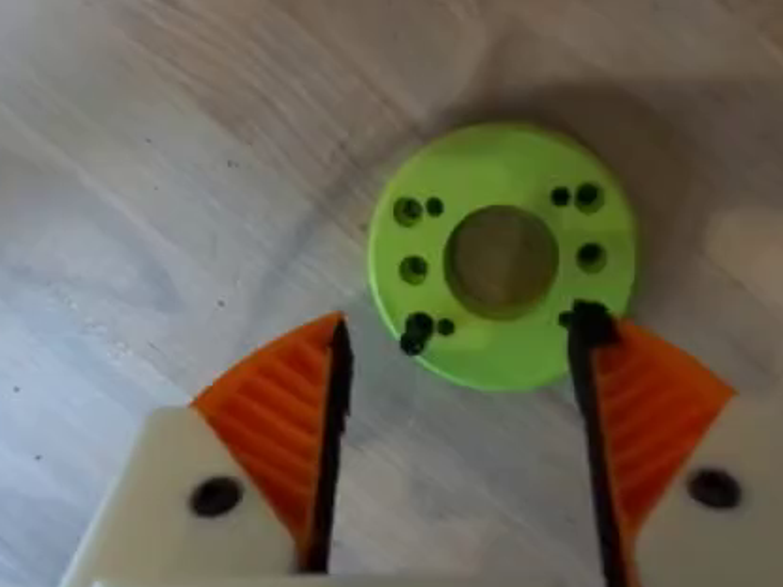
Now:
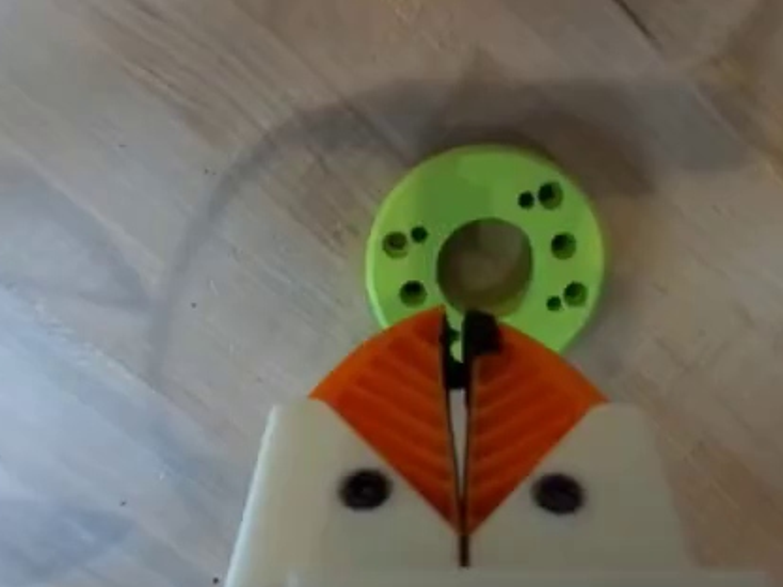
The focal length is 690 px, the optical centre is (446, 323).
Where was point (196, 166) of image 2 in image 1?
[219, 159]
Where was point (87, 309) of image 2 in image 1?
[119, 308]
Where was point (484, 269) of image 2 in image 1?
[523, 262]
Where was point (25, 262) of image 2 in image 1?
[61, 261]
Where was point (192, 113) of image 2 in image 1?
[215, 104]
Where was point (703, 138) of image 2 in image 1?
[782, 102]
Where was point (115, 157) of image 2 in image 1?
[142, 152]
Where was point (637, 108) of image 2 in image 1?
[699, 71]
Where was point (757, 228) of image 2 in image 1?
out of view
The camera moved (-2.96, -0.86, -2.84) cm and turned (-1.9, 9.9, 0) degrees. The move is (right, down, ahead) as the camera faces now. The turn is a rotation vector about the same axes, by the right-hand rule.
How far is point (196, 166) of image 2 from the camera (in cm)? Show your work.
Same point in image 1: (219, 159)
Lens distortion: small
Without the rotation = (219, 159) rotated by (1.9, -9.9, 0) degrees = (75, 121)
Parallax in x = 75 - 196 = -121 px
Pixels from centre = 75 - 446 = -371 px
Depth = (focal length * move right - pixels from centre * move ahead) / parallax = (690 * (-2.96) - (-371) * (-2.84)) / (-121) = (-2042.4 - 1053.64) / (-121) = -3096.04 / (-121) = 25.6 cm
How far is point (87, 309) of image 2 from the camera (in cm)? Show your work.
Same point in image 1: (119, 308)
Lens distortion: small
Without the rotation = (119, 308) rotated by (1.9, -9.9, 0) degrees = (-42, 282)
Parallax in x = -42 - 87 = -129 px
Pixels from centre = -42 - 446 = -488 px
Depth = (focal length * move right - pixels from centre * move ahead) / parallax = (690 * (-2.96) - (-488) * (-2.84)) / (-129) = (-2042.4 - 1385.92) / (-129) = -3428.32 / (-129) = 26.6 cm
